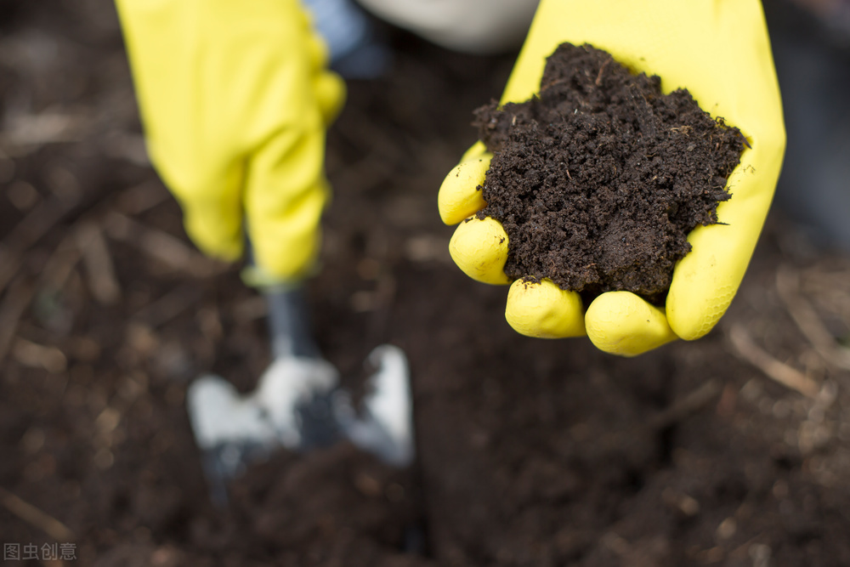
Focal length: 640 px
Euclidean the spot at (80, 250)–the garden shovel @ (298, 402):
0.138 m
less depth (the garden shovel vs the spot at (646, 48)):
The spot at (646, 48)
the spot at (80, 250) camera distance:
0.299 m
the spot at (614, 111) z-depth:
0.162 m
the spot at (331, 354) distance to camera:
0.271 m
